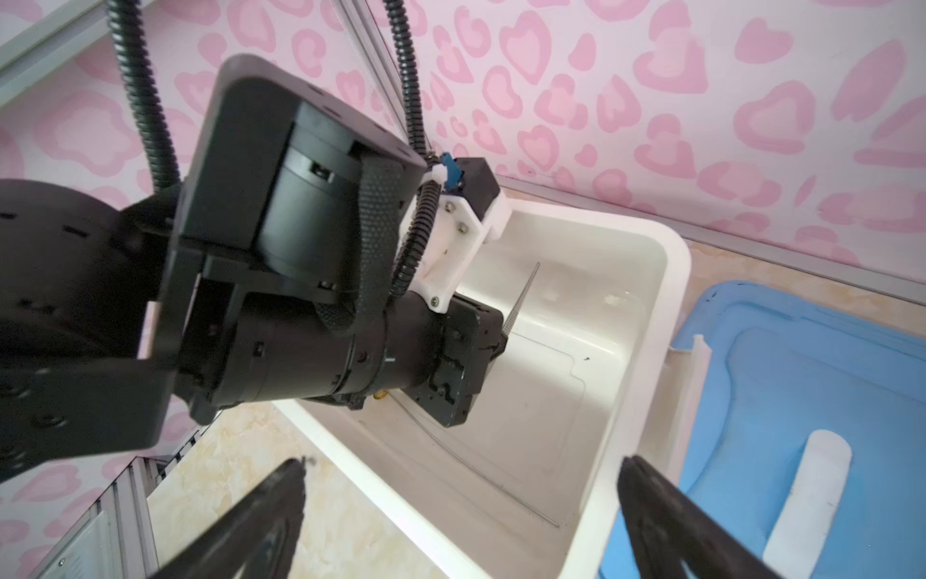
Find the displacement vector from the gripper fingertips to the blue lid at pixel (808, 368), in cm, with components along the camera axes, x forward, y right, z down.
(18.8, 30.5, 1.3)
